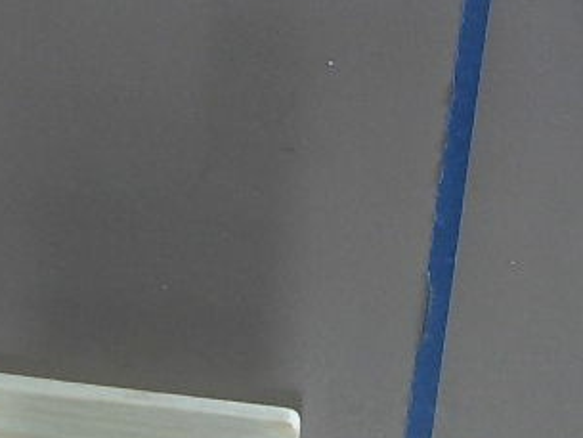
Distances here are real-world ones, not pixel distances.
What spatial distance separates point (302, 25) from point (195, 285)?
106 millimetres

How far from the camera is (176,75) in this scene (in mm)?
336

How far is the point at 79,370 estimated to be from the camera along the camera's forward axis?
35.0cm

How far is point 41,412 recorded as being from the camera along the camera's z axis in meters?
0.34

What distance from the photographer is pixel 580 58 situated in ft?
1.05

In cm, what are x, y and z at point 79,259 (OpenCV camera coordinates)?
(-8.0, 1.5, 34.6)

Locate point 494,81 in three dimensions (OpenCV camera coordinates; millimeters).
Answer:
(76, -52, 325)

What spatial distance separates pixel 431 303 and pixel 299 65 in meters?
0.10

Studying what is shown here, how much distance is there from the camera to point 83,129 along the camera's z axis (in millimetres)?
342

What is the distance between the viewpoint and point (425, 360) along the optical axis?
338 mm

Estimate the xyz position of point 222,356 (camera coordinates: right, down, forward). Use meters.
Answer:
(-0.026, 0.052, 0.345)

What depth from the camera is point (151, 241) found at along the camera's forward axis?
34.3 cm

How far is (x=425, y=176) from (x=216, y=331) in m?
0.10

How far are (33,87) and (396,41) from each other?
13.8cm

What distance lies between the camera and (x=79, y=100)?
341 millimetres

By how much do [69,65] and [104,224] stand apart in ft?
0.20

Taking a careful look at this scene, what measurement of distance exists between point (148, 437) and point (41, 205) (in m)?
0.10

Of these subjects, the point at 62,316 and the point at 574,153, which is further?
the point at 62,316

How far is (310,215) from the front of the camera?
1.104 feet
